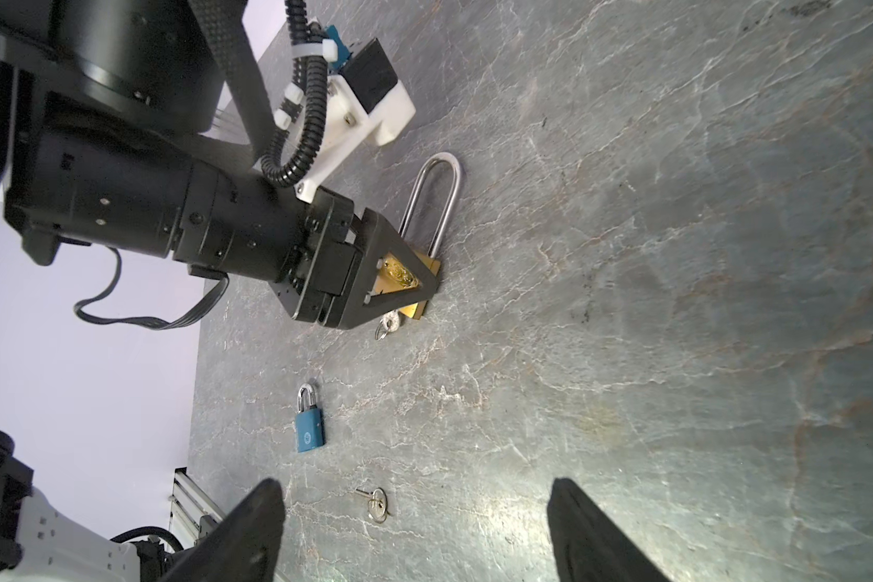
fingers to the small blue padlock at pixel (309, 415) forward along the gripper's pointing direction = 203 mm
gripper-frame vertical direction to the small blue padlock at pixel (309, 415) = Down
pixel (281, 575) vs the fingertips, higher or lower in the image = Lower
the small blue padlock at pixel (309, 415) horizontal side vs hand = Left
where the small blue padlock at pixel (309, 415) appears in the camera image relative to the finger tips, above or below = Above
